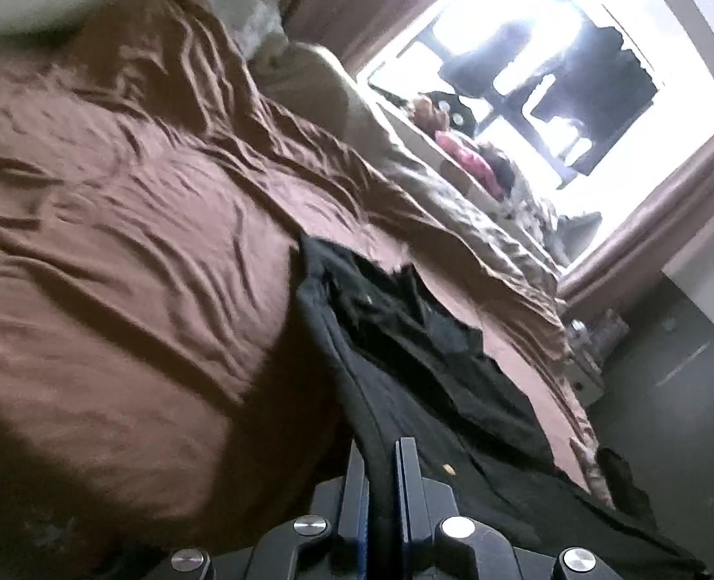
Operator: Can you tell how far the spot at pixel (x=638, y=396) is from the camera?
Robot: Approximately 1583mm.
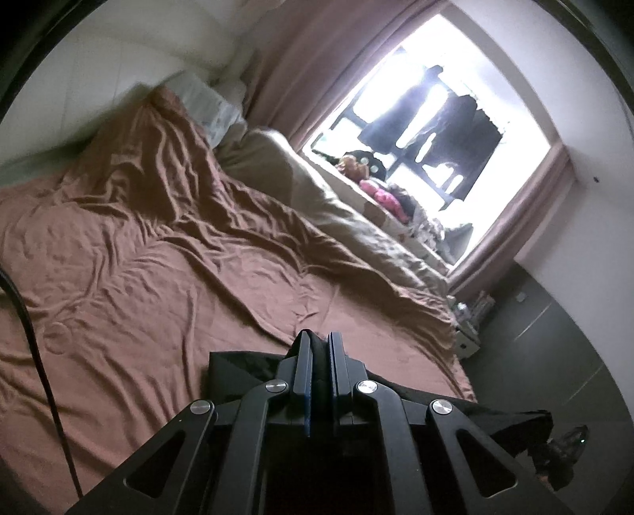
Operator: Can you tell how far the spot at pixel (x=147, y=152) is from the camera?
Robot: Approximately 490mm.
